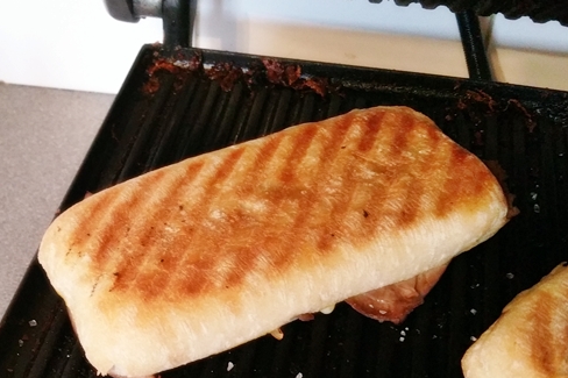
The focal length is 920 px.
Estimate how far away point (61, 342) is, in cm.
33.2
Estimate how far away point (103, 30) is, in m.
0.452
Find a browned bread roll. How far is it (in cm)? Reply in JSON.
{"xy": [262, 236], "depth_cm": 31.6}
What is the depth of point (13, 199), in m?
0.433
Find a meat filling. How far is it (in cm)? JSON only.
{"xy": [397, 297], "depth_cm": 34.2}
